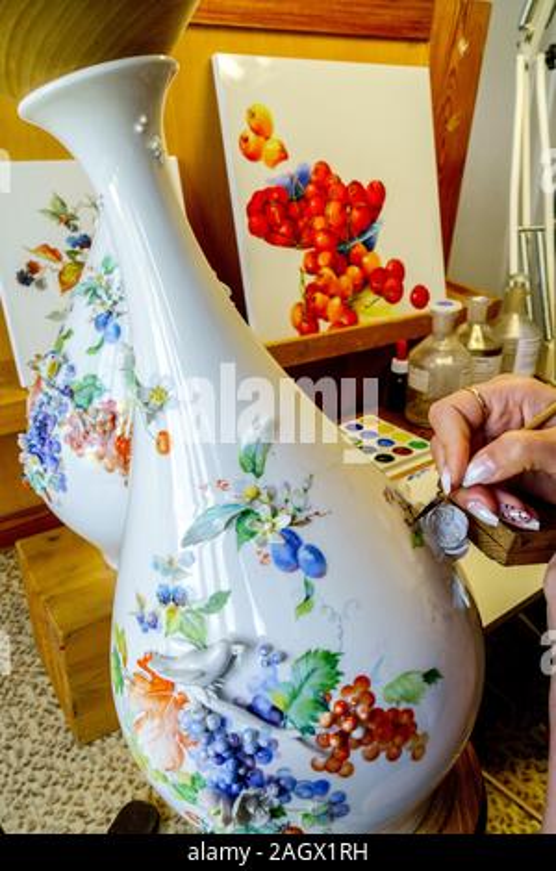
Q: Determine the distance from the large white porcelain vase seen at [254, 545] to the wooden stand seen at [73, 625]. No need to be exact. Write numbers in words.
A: Thirty-five centimetres.
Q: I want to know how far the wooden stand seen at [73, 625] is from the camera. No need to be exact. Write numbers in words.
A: Ninety-six centimetres.
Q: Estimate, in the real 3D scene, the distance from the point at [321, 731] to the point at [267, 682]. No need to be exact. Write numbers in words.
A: Six centimetres.
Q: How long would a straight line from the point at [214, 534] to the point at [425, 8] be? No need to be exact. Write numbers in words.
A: Ninety-seven centimetres.
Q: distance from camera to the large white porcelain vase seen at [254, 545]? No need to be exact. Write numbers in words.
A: Seventy centimetres.
